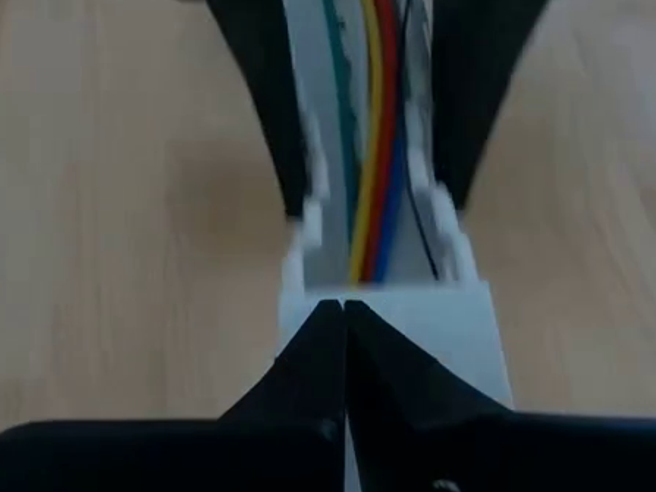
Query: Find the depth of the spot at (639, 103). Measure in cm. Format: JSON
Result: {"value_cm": 19.7}
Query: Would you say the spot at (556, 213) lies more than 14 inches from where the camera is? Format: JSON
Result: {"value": false}
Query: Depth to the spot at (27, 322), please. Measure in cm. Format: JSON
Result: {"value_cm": 16.7}
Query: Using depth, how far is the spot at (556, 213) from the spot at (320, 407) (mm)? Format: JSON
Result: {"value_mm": 147}
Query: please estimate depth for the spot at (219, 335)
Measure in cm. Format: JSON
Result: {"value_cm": 16.4}
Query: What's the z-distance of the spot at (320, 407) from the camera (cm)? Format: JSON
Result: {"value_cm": 6.2}
